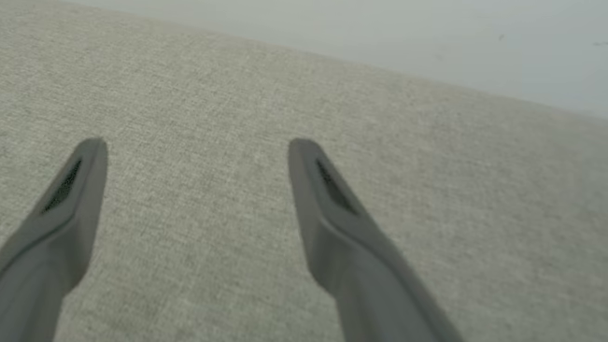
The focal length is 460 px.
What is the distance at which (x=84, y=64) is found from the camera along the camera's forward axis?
229mm

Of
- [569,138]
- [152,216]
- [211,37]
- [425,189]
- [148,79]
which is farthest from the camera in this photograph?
[211,37]

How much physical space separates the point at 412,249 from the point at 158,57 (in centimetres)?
16.9

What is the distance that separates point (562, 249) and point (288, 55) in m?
0.172

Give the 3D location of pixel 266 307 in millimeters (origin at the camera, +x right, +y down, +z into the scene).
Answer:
(-12, 42, 148)

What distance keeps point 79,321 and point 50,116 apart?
10.5 cm

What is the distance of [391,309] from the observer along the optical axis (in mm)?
74

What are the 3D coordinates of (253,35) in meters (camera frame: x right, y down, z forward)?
(-0.049, -0.137, 0.452)

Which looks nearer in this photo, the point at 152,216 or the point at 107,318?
the point at 107,318

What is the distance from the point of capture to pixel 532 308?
0.170m

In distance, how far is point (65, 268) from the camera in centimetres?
7.7

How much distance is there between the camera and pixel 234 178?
18.4 centimetres

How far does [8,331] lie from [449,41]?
425 millimetres

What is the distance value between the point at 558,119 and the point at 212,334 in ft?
0.746

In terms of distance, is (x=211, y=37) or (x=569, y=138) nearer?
(x=569, y=138)

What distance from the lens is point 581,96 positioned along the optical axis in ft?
1.443

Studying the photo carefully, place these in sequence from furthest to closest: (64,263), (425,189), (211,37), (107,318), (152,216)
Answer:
(211,37)
(425,189)
(152,216)
(107,318)
(64,263)

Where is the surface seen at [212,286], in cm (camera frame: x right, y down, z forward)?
(-2.9, 3.7, 14.8)

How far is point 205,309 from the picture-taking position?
0.467 ft

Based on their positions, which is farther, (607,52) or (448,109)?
(607,52)

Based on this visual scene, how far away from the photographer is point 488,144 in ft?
0.787

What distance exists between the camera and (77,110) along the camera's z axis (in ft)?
0.644

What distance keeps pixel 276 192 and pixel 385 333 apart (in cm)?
11.5
